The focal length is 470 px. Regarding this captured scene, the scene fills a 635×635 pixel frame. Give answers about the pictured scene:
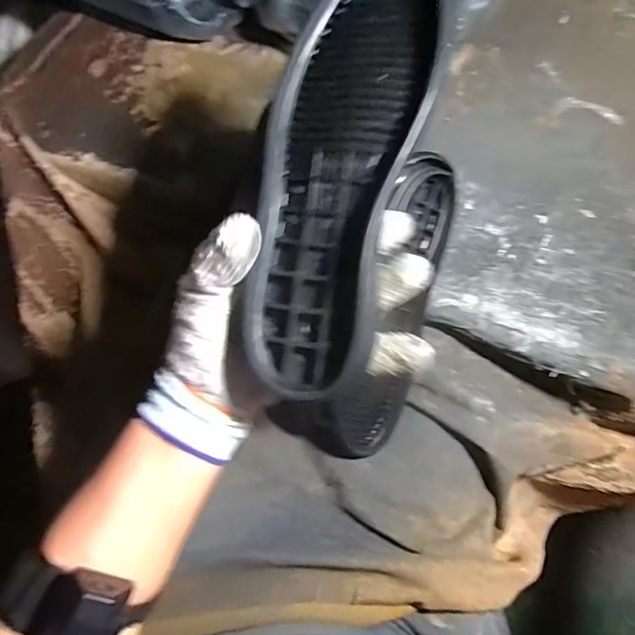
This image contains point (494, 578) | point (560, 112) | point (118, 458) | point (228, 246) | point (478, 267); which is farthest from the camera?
point (560, 112)

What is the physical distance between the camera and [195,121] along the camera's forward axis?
0.56m

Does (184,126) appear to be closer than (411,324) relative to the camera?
No

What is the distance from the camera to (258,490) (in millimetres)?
492

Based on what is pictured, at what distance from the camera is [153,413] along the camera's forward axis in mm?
316

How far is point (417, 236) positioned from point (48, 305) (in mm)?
455

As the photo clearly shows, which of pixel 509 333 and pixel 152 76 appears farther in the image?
pixel 152 76

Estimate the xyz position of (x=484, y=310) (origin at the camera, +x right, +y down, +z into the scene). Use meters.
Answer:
(0.172, -0.008, 0.474)

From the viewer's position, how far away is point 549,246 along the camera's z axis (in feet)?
1.61

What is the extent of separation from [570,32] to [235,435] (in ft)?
2.17

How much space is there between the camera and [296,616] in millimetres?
395

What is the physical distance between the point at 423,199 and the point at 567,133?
0.23m

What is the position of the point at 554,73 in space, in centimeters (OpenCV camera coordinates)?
(30.1, -31.0, 56.3)

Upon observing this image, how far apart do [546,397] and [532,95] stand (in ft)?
1.20

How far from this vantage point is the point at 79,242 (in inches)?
23.01

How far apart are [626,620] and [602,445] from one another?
0.57 m

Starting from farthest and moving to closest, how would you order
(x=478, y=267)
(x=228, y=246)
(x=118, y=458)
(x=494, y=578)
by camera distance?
(x=478, y=267), (x=494, y=578), (x=118, y=458), (x=228, y=246)

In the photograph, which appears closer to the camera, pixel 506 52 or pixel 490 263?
pixel 490 263

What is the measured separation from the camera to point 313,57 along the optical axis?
0.985ft

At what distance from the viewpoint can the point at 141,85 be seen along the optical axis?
585 millimetres

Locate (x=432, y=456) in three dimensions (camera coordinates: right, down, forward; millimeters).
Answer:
(114, 136, 466)

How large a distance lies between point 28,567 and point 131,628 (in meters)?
0.07

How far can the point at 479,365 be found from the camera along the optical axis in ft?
1.68
